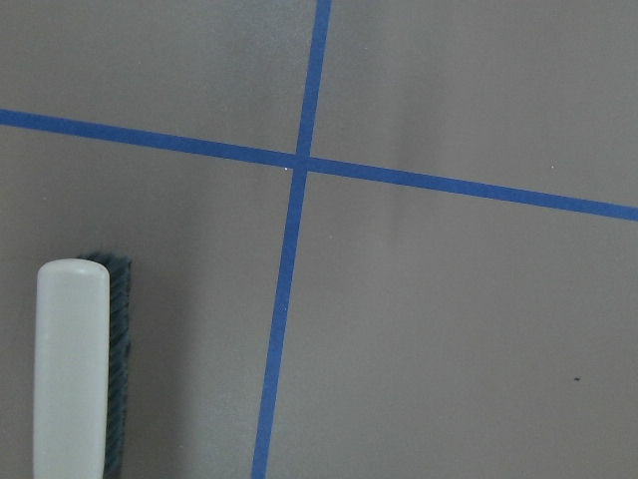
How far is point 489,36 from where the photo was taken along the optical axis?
336mm

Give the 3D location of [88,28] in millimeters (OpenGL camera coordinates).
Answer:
(-152, 137, -301)

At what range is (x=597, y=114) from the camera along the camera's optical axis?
13.71 inches

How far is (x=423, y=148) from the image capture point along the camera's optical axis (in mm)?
332

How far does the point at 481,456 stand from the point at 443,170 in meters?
0.21

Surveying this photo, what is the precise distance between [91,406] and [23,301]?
0.314 ft

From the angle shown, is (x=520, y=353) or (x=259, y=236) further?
(x=520, y=353)

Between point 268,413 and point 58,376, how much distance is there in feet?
0.45

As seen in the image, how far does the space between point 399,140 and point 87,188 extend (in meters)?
0.21

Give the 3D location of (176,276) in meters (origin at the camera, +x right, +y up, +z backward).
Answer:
(-0.097, -0.026, -0.313)

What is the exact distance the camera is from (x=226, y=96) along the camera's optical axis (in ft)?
1.03

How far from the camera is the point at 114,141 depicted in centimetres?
30.5

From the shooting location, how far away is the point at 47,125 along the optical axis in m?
0.30

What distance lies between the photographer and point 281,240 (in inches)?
12.63

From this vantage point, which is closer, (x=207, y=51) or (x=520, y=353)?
(x=207, y=51)

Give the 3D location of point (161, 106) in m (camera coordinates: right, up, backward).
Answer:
(-0.106, 0.088, -0.309)

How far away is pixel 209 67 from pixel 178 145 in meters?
0.06

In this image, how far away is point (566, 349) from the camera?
1.144 feet

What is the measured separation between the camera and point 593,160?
0.35 m

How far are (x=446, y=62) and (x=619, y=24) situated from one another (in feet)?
0.47

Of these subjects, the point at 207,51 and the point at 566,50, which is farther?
the point at 566,50
